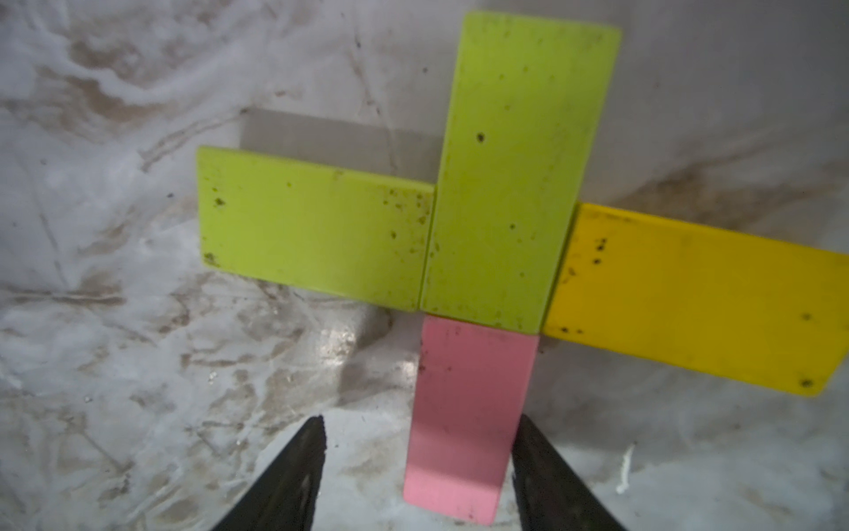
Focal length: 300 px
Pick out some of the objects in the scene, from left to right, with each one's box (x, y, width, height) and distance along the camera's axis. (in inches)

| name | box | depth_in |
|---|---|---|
| green block | [197, 147, 237, 164] | 2.8 |
| pink block | [404, 316, 135, 209] | 3.0 |
| green block | [421, 12, 199, 321] | 2.3 |
| yellow block | [543, 204, 306, 192] | 2.5 |

